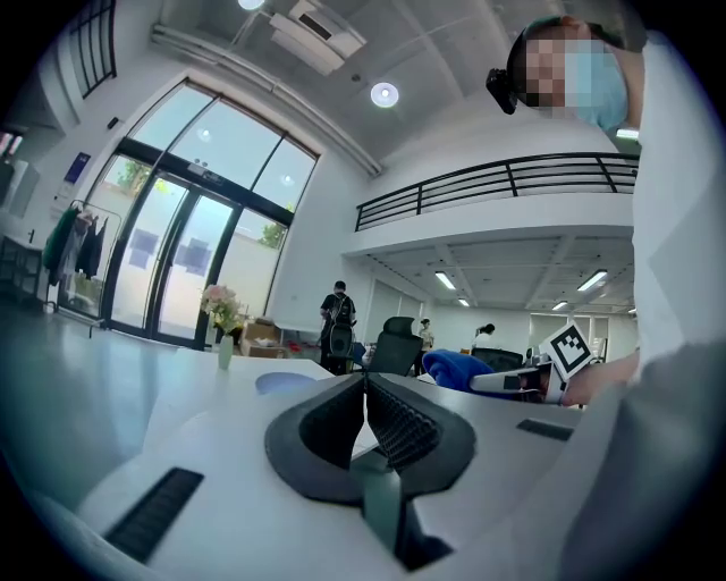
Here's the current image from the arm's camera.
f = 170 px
The spot at pixel (386, 351) to the spot at pixel (483, 288), how far in meters? Use a full sentence. As the crow flies, the spot at pixel (386, 351) to the spot at pixel (483, 288) is 4.56 m.
What's the distance between the spot at pixel (339, 246) and the spot at pixel (395, 304) in meters? Use a full sentence. Measured in 3D, the distance from the spot at pixel (339, 246) to the spot at pixel (395, 304) is 2.62 m.
How far into the scene is the spot at pixel (514, 328), counting from the camera in meters? Use a full sentence. In camera coordinates, the spot at pixel (514, 328) has a depth of 4.52 m.
Kindly provide the distance between the spot at pixel (514, 328) and the spot at pixel (295, 219). (Unit: meters) Use a full sentence. The direct distance between the spot at pixel (514, 328) and the spot at pixel (295, 219) works out to 6.96 m.
From the camera, how far is the spot at pixel (295, 219) in meters? Use a full sentence. The spot at pixel (295, 219) lies at roughly 2.97 m from the camera.
The spot at pixel (253, 368) is how far from the camera in meters? Use a full sentence. Looking through the camera, the spot at pixel (253, 368) is about 0.64 m away.
More than 3.4 m between the camera and the spot at pixel (395, 304)? Reply YES or NO. YES
